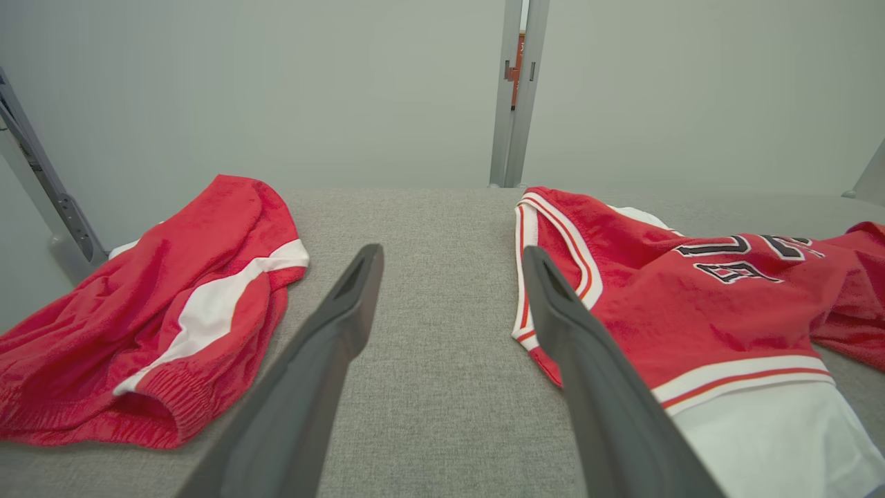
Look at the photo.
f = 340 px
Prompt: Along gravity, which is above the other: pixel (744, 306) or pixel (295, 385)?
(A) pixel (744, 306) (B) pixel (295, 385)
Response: (B) pixel (295, 385)

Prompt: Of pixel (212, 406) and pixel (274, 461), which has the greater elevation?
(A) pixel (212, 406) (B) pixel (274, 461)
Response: (B) pixel (274, 461)

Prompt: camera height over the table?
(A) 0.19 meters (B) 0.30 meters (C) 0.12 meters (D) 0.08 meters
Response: (A) 0.19 meters

